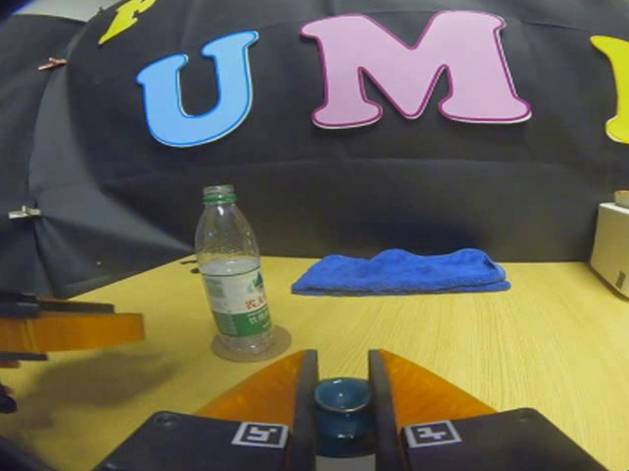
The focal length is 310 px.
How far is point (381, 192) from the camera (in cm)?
57.7
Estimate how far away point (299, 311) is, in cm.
46.3
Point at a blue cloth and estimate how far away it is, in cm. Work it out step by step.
Location: (398, 273)
Endpoints: (304, 273), (503, 270)
Size in the image = √((503 − 304)² + (273 − 270)²) = 199 px
True size ≈ 35.2 cm
Depth = focal length × true size ÷ size in the image = 310 × 35.2 ÷ 199 = 54.8 cm
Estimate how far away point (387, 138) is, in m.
0.527
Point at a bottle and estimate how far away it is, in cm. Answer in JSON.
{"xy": [227, 250], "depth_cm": 31.5}
